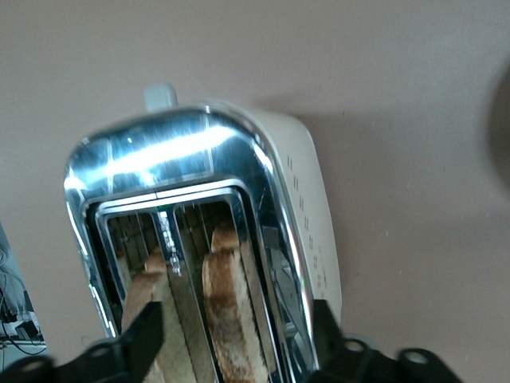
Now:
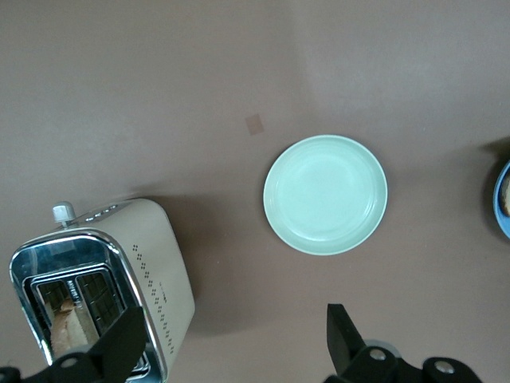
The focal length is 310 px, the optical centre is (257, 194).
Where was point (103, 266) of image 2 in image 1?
[233, 186]
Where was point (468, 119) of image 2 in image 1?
out of view
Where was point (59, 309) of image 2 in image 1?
[141, 271]
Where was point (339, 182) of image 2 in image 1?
out of view
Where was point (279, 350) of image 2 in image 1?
out of view
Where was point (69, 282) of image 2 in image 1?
[163, 215]
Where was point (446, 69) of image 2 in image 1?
out of view
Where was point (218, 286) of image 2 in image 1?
[381, 273]
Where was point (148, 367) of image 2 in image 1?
out of view
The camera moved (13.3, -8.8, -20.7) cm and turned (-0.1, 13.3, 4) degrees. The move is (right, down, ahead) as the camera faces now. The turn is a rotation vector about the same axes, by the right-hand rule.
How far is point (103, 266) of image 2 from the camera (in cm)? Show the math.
Match in image 1: (233, 186)
Lens distortion: small
Without the rotation = (233, 186) rotated by (0.1, -13.3, -4) degrees = (157, 189)
Parallax in y = 189 - 266 = -77 px
Pixels from centre = 189 - 194 = -5 px
Depth = (focal length · move down - pixels from centre · move ahead) / parallax = (310 · (-8.8) - (-5) · (-20.7)) / (-77) = (-2728 - 103.5) / (-77) = -2831.5 / (-77) = 36.8 cm
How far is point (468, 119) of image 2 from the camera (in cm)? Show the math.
Match in image 1: out of view, so can't triangulate
Estimated depth ≈ 48.8 cm
